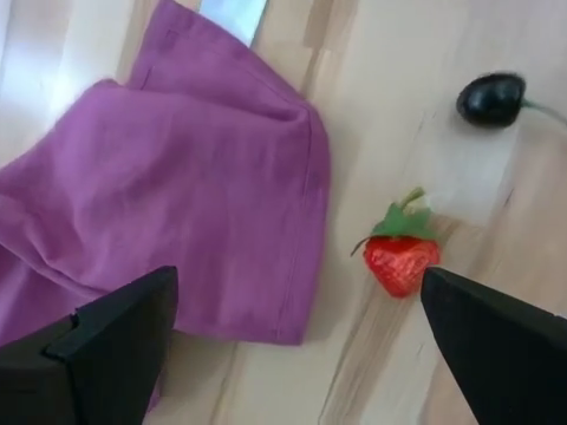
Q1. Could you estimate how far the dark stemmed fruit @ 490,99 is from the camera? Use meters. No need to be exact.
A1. ~0.17 m

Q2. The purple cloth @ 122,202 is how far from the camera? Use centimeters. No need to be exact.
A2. ~20 cm

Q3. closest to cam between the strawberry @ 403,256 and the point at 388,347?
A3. the strawberry @ 403,256

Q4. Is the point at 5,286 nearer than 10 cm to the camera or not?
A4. no

